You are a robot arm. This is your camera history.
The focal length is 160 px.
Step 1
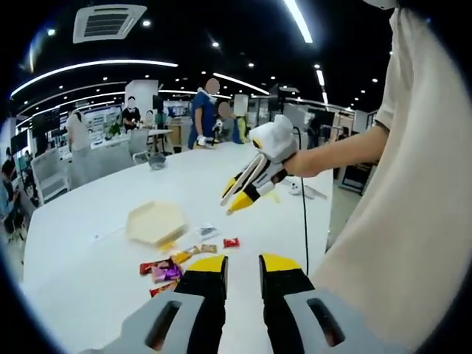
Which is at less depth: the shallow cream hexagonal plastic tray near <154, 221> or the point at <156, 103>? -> shallow cream hexagonal plastic tray near <154, 221>
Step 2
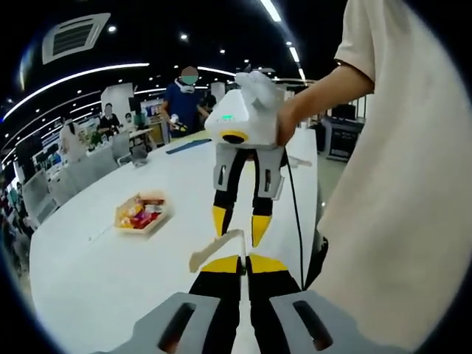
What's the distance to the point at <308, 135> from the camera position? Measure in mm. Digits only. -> 1271
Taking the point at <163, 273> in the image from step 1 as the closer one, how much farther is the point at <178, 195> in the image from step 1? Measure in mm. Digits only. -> 358
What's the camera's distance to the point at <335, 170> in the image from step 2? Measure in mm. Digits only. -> 2273
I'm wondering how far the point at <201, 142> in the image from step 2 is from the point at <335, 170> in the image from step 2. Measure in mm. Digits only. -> 2187
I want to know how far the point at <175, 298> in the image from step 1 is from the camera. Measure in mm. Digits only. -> 53
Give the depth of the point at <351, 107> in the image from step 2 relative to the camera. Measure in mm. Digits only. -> 2474
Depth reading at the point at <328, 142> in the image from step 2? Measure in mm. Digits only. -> 2602
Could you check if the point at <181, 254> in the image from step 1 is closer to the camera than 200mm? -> No
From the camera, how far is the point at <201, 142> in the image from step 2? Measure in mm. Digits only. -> 1182
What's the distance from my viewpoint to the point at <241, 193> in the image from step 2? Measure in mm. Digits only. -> 534
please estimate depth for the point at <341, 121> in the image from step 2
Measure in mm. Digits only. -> 2565
